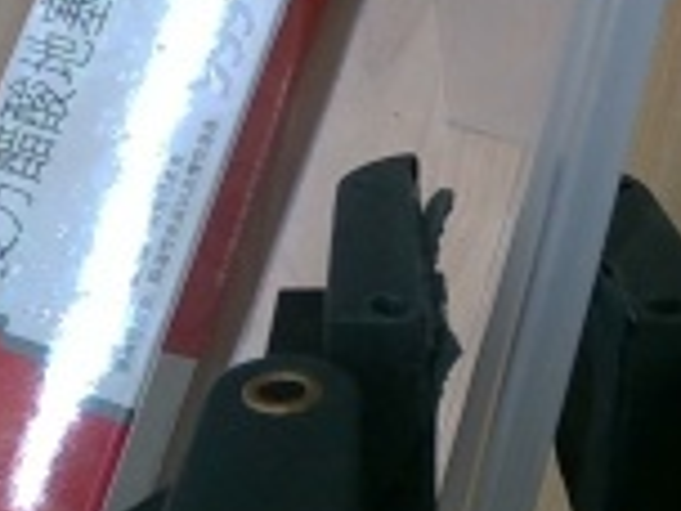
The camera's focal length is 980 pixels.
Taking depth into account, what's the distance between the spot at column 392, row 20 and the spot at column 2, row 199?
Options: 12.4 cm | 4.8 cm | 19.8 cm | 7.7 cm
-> 7.7 cm
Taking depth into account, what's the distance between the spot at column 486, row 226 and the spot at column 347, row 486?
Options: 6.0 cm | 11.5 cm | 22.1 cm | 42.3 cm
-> 11.5 cm
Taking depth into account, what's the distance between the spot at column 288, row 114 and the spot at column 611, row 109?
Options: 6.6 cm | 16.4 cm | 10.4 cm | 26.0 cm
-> 10.4 cm
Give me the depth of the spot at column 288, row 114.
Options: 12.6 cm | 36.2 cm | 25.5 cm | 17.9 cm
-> 17.9 cm
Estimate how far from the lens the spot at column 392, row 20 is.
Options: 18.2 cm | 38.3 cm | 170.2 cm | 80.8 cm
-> 18.2 cm
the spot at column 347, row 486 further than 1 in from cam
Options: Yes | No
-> Yes
